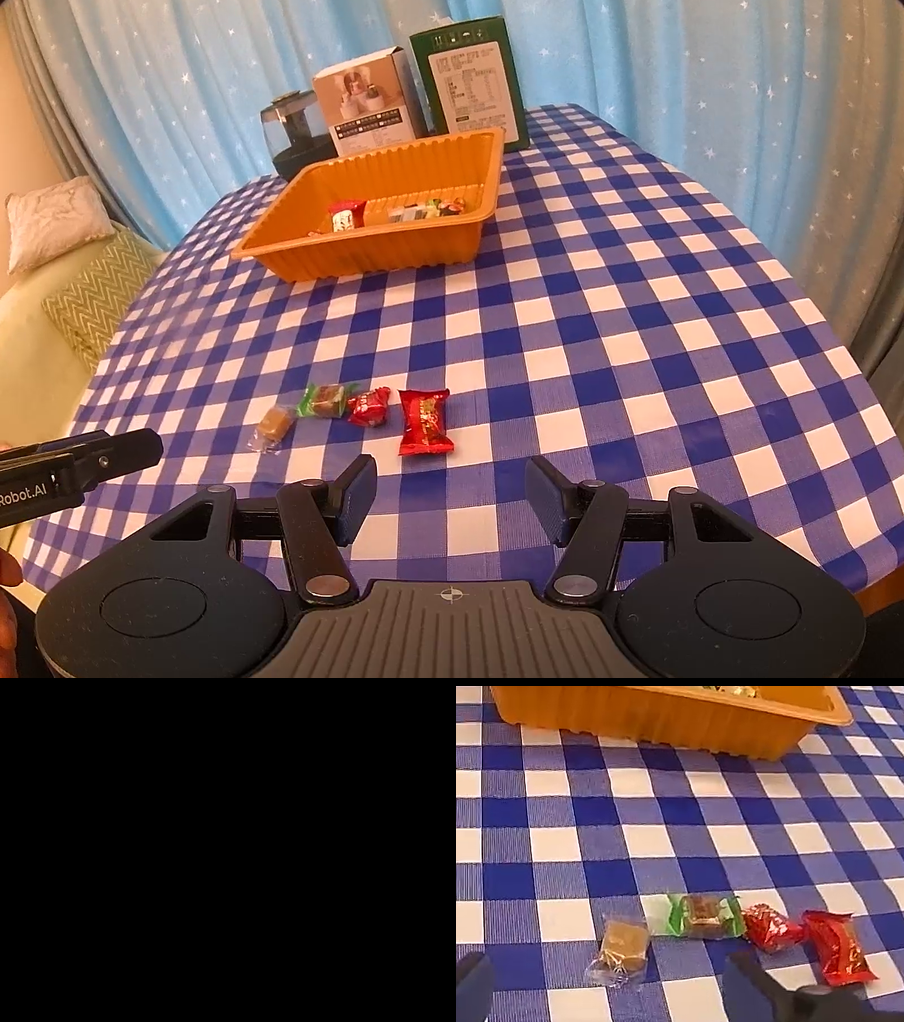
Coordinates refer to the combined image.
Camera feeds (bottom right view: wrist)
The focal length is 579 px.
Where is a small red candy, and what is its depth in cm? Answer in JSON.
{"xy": [769, 927], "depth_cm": 28.4}
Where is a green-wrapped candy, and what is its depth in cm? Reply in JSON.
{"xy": [695, 916], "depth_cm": 29.0}
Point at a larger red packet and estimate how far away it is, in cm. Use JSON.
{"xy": [839, 946], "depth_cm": 28.4}
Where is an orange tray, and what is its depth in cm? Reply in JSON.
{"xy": [665, 720], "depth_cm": 39.8}
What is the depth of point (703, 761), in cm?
41.4
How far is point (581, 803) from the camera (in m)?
0.36
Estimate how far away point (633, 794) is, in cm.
37.6
